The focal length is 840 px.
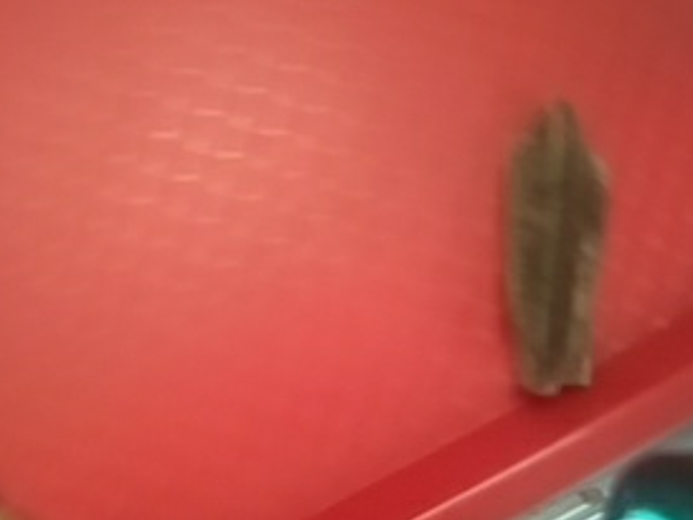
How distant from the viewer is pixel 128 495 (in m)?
0.196

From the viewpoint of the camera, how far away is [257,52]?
20.9cm

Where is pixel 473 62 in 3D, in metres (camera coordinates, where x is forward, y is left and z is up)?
(0.210, -0.031, 0.049)

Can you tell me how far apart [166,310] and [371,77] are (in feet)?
0.251

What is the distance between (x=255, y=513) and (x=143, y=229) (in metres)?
0.074

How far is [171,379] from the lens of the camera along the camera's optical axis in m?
0.199

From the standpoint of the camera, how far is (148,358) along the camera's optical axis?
20.0cm

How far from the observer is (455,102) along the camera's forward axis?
0.686 feet

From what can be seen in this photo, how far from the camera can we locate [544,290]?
18.7 cm

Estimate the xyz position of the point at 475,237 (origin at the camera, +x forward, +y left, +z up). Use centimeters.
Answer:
(20.6, -3.1, 0.6)

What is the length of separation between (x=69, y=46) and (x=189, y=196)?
49 mm

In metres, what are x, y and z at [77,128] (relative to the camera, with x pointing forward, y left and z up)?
(0.205, 0.066, 0.033)

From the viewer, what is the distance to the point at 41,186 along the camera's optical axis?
7.98 inches

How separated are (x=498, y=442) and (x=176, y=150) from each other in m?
0.104

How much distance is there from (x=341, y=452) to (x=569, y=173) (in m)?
0.084

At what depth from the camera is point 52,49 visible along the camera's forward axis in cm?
20.7

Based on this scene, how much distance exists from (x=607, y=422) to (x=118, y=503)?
0.115 metres

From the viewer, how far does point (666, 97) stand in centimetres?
20.9
